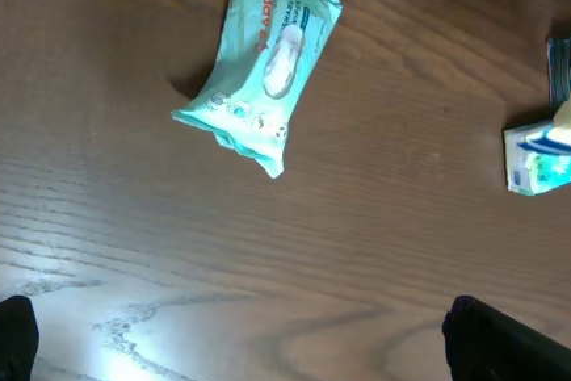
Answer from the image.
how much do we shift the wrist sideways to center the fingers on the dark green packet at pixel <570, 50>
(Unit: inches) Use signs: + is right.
+11
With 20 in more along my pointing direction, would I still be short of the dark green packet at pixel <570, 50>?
Nope
